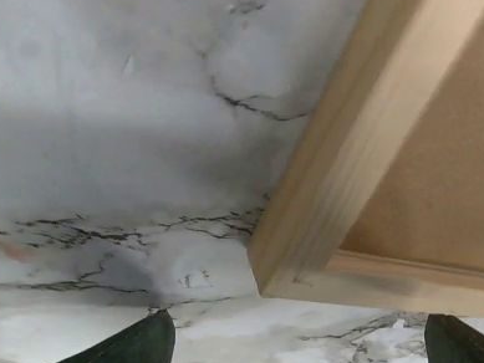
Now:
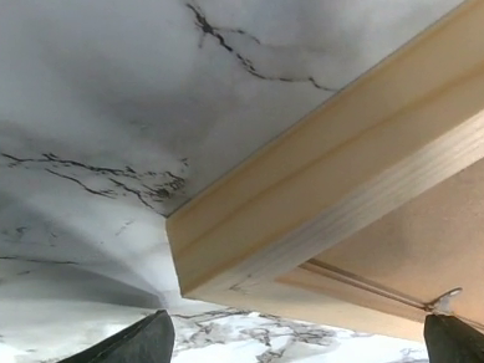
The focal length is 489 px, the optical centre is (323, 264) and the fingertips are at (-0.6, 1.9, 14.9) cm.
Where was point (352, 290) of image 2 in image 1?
[438, 274]
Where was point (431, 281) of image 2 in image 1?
out of view
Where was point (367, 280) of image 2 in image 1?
[451, 263]
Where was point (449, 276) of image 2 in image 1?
out of view
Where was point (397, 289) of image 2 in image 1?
out of view
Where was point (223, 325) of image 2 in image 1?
[375, 341]
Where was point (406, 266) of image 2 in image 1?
[480, 241]
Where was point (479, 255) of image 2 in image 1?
out of view
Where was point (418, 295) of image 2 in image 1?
out of view
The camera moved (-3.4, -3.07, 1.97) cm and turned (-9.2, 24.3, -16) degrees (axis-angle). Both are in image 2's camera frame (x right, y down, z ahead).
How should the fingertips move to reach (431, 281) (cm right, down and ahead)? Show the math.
In image 1: out of view, so can't triangulate
Estimated depth ≈ 17.8 cm
Right of the camera = (x - centre x) · depth / focal length = (431 - 323) · 17.8 / 489 = 3.9 cm
Down from the camera = (y - centre y) · depth / focal length = (281 - 264) · 17.8 / 489 = 0.6 cm
Offset = (right, down, depth) - fingertips = (3.9, 0.6, 17.8) - (-0.6, 1.9, 14.9) = (4.5, -1.3, 2.9) cm
Between the fingers? no
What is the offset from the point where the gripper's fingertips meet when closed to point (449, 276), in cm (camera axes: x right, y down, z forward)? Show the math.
In image 1: out of view, so can't triangulate
Estimated depth ≈ 18.0 cm
Right of the camera = (x - centre x) · depth / focal length = (449 - 323) · 18.0 / 489 = 4.6 cm
Down from the camera = (y - centre y) · depth / focal length = (276 - 264) · 18.0 / 489 = 0.4 cm
Offset = (right, down, depth) - fingertips = (4.6, 0.4, 18.0) - (-0.6, 1.9, 14.9) = (5.2, -1.5, 3.1) cm
Between the fingers? no
